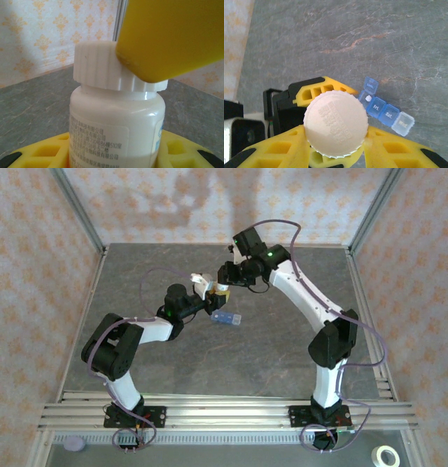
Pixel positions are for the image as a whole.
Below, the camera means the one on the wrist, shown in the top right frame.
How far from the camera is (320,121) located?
0.278 ft

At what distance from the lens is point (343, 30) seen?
34.2cm

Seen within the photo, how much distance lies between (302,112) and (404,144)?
128 mm

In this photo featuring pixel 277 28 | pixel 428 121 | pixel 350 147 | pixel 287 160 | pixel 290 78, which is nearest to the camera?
pixel 287 160

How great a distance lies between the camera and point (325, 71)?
0.363 m

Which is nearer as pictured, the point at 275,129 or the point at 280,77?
the point at 275,129

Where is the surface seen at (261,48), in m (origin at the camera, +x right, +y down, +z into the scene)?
(-0.274, -0.124, 0.491)

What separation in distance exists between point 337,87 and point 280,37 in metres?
0.390

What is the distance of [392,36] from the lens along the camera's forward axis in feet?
0.945

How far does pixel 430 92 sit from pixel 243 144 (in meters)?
0.290

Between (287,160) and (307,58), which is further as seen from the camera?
(307,58)

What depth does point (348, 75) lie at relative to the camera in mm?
332

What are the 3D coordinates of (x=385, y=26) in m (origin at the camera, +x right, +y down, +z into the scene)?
(0.105, -0.123, 0.295)

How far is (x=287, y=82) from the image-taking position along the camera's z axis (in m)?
0.427

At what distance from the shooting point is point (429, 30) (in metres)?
0.258

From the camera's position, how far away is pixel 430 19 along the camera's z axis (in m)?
0.258

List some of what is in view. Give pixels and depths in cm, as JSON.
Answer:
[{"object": "translucent blue pill organiser", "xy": [385, 112], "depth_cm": 27.0}, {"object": "ribbed white cap", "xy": [336, 116], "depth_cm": 8.5}, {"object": "small white pill", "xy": [367, 98], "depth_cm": 29.9}]
